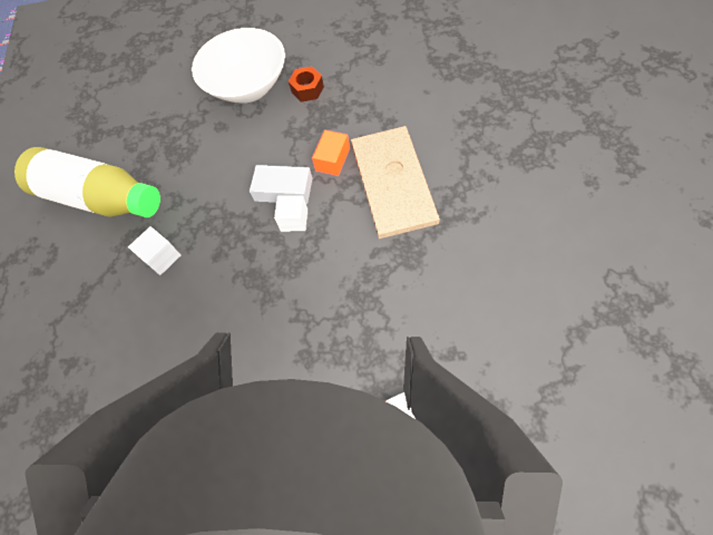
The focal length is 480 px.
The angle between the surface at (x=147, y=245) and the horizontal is 0°.
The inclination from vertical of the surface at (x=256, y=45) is 34°.
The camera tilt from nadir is 26°.
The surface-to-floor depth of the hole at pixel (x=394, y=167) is 0.004 meters.
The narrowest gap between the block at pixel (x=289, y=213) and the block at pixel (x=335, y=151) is 0.045 meters.
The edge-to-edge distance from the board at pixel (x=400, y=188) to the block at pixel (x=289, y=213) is 0.059 meters.
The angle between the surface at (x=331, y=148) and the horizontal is 0°.
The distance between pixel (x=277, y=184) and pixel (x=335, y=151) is 0.065 meters.
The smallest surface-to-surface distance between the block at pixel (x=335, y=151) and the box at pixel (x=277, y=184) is 0.009 meters.
